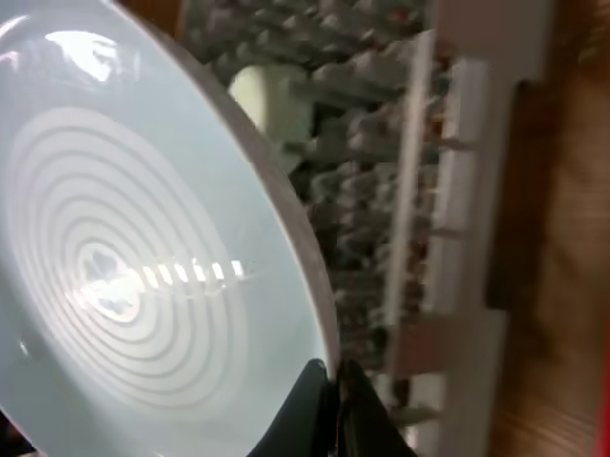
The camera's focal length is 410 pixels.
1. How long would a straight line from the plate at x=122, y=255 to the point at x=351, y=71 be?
30.6 cm
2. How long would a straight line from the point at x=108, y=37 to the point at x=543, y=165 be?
25.2 cm
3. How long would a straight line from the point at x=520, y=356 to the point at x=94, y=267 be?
25.6 cm
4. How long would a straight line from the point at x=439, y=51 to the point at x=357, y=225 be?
18.9 cm
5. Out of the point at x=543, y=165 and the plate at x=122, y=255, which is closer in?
the plate at x=122, y=255
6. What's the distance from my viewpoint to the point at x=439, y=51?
22.0 cm
